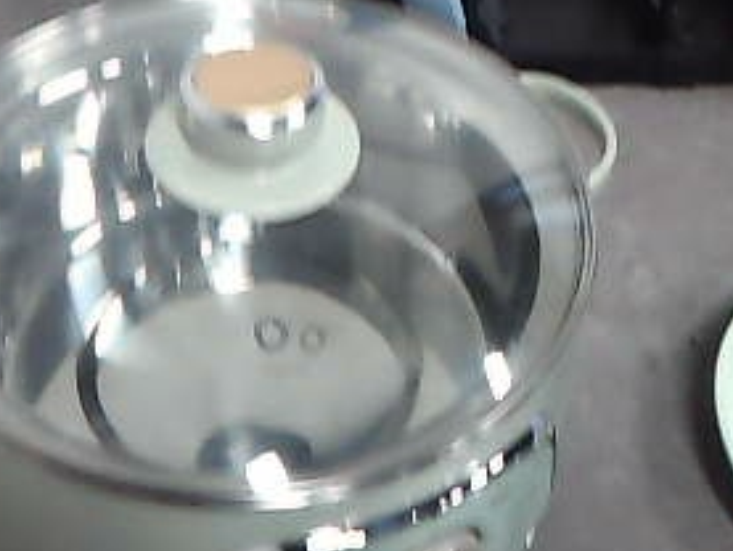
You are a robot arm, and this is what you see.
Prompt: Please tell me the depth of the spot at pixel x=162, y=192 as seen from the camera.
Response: 15.3 inches.

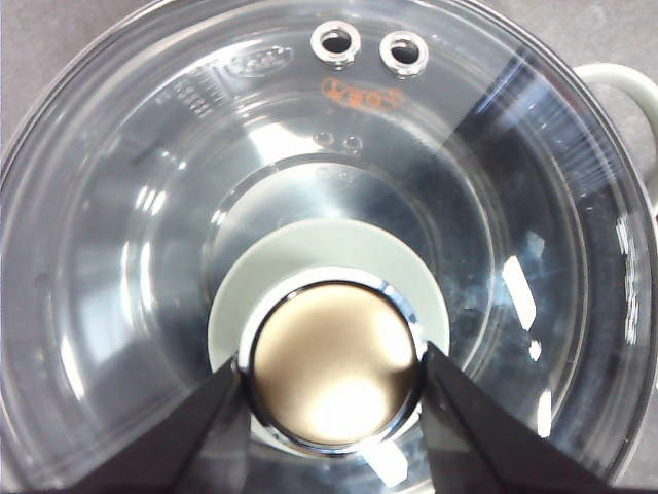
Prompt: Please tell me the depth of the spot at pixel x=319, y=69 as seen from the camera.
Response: 7.0 inches.

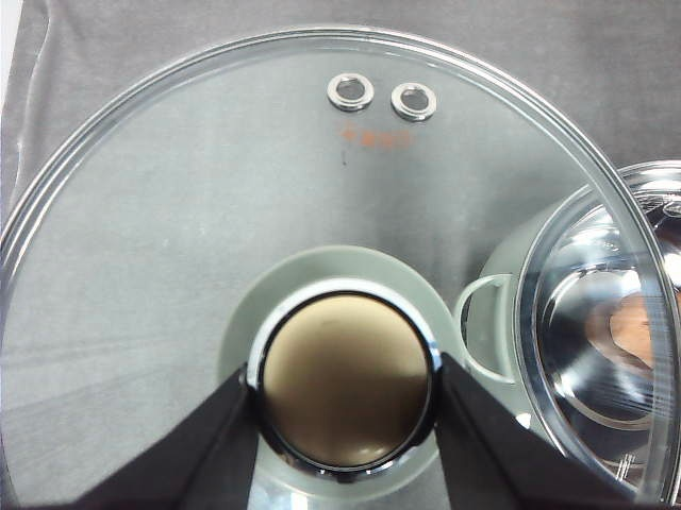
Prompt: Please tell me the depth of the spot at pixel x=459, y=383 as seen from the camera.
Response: 4.2 inches.

